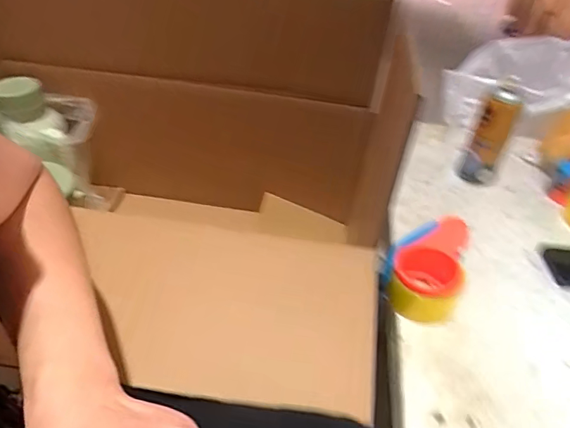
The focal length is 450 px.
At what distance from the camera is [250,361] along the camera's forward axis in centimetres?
62.0

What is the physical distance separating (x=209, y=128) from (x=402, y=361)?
706 millimetres

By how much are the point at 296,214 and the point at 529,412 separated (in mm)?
713

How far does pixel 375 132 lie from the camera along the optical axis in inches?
36.51

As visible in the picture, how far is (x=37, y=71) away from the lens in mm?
1059

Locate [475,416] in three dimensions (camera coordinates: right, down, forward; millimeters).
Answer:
(196, 209, 463)

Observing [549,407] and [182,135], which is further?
[182,135]

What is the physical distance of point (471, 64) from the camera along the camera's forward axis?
1.09m

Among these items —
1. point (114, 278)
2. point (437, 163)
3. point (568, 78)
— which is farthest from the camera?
point (568, 78)

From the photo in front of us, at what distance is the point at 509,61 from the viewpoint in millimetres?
1055

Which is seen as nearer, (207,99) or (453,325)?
(453,325)

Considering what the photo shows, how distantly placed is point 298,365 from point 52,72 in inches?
35.58

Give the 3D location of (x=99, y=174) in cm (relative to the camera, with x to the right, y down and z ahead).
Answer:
(-49.1, -10.5, 119.5)

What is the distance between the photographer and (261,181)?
1.10m

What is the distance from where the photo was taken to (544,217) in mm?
749

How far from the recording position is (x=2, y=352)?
0.47m

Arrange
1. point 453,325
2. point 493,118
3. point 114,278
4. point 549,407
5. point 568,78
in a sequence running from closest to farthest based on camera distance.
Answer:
point 549,407, point 453,325, point 114,278, point 493,118, point 568,78

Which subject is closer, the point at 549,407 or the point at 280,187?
the point at 549,407

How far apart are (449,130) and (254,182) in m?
0.46

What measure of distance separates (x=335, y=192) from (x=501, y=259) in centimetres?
47.3

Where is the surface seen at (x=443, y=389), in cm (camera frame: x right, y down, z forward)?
(16.7, 18.6, 47.6)

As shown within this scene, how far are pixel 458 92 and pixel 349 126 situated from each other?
245mm

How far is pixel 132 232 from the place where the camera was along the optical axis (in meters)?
0.61
